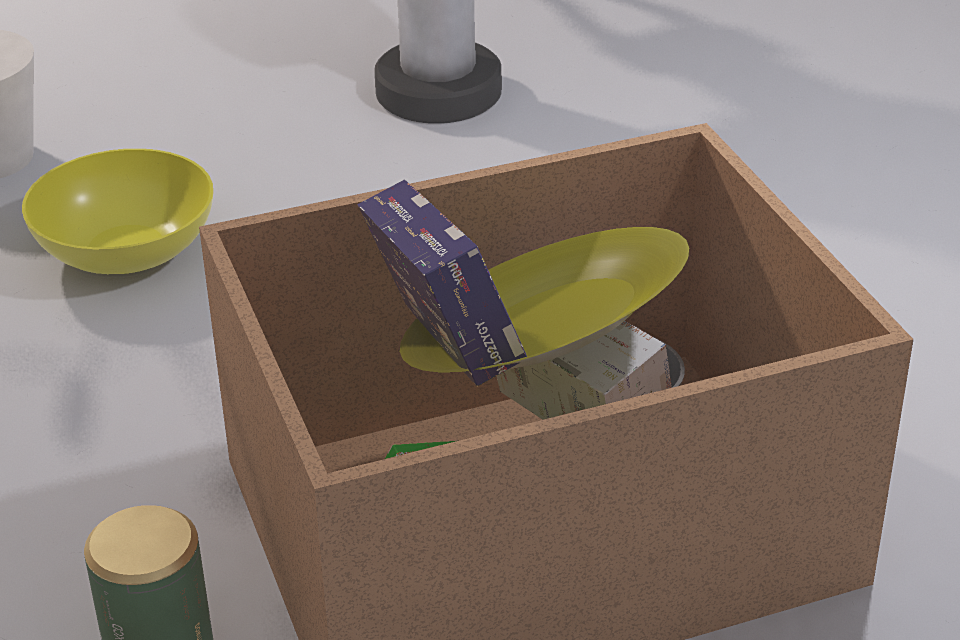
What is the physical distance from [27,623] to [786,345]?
1.903 ft

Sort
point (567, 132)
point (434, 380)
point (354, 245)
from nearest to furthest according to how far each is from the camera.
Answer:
point (354, 245) < point (434, 380) < point (567, 132)

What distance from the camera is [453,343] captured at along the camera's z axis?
1132 mm

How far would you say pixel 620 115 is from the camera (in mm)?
1810

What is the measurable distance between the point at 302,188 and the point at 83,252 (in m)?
0.258

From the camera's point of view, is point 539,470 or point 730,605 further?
point 730,605

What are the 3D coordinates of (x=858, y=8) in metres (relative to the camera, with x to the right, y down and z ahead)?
(0.432, -0.356, 2.001)

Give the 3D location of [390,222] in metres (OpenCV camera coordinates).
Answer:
(-0.061, -0.066, 1.188)

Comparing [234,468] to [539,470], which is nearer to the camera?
[539,470]

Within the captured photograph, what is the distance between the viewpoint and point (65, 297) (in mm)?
1560

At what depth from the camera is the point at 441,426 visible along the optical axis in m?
1.403

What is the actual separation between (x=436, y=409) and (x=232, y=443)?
6.77 inches

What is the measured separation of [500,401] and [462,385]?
0.041m

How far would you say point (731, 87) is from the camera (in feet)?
6.085

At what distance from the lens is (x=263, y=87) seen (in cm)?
186.9

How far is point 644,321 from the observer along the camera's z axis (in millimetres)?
1434

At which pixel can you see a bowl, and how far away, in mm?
(119,209), 1658 mm

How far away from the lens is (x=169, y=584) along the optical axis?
1.129m
